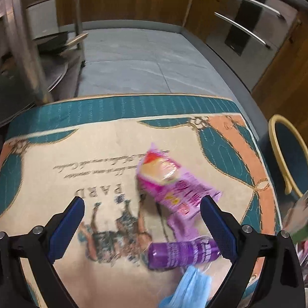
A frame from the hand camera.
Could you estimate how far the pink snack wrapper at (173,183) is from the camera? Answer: 16.5 cm.
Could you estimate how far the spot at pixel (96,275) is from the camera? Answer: 12.9 cm.
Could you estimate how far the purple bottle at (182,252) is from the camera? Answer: 13.9 cm.
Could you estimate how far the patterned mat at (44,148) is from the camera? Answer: 18.7 cm.
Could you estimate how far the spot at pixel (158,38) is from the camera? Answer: 100.4 cm.
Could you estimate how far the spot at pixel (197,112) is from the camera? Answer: 27.8 cm.
